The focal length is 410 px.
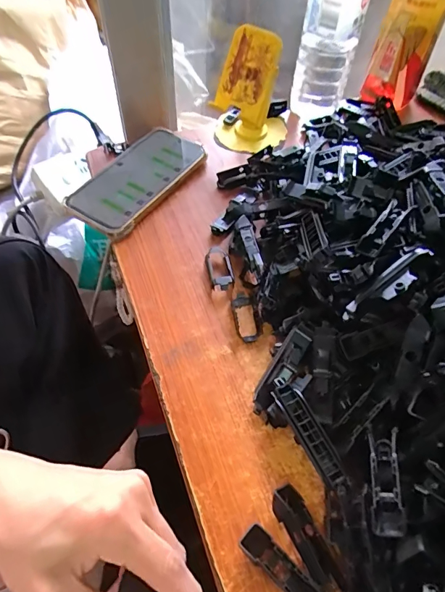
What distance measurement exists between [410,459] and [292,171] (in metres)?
0.302

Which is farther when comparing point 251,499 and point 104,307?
point 104,307

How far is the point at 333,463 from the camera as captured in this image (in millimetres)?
280

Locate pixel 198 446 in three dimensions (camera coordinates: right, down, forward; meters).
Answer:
(-0.018, 0.113, 0.306)

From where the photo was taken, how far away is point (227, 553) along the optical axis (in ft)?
0.872

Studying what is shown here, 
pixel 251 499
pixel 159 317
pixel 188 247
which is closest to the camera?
pixel 251 499

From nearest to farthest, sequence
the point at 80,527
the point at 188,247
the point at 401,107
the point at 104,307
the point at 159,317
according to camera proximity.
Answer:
1. the point at 80,527
2. the point at 159,317
3. the point at 188,247
4. the point at 401,107
5. the point at 104,307

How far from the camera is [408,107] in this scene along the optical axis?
59.8 centimetres

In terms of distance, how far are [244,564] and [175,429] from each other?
0.100m

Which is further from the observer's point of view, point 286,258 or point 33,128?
point 33,128

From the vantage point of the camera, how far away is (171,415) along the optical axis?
317 mm

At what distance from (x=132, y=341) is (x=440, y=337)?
67.7cm

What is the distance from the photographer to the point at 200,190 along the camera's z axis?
0.473 metres

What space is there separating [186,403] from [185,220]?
20.6cm

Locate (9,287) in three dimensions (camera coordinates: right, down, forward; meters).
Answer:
(-0.191, -0.007, 0.367)

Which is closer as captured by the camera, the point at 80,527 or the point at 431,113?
the point at 80,527

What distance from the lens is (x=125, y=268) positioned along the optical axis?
403 mm

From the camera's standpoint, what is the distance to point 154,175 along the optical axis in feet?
1.495

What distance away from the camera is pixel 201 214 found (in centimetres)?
45.2

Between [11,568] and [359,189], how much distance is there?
362 mm

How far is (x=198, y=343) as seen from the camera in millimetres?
355

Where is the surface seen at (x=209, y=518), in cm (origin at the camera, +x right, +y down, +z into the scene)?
(-0.9, 15.1, 27.7)

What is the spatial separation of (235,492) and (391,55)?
1.829ft
